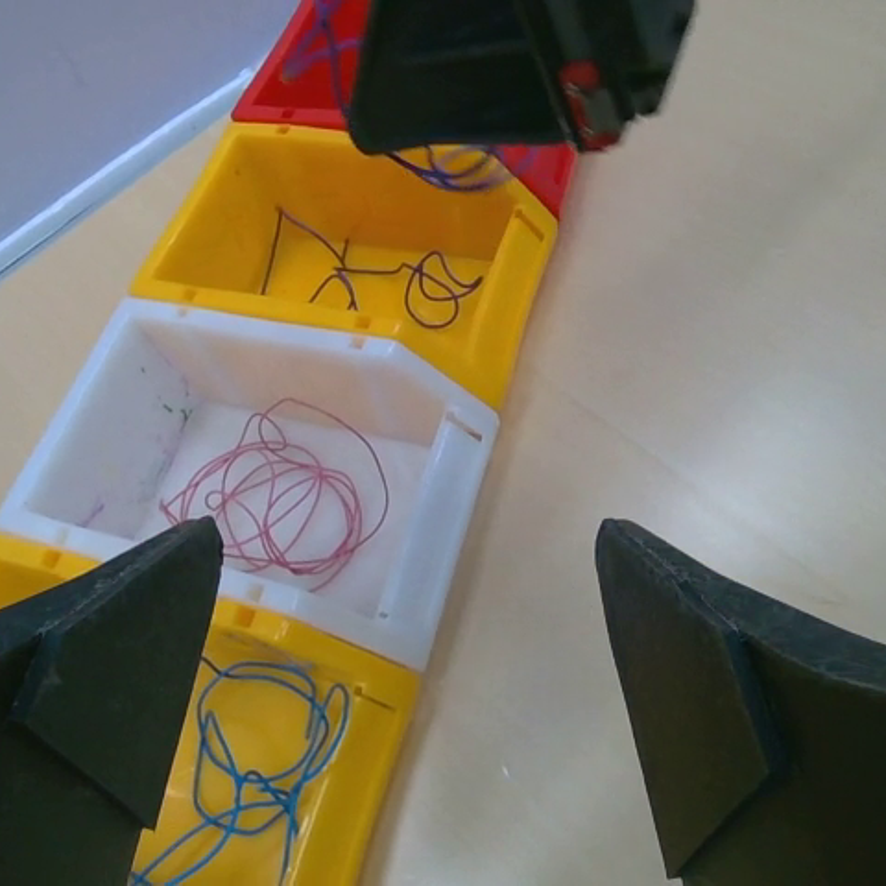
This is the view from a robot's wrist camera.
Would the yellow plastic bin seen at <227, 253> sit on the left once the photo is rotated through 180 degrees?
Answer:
No
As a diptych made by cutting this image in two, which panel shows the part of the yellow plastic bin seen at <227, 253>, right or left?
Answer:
Left
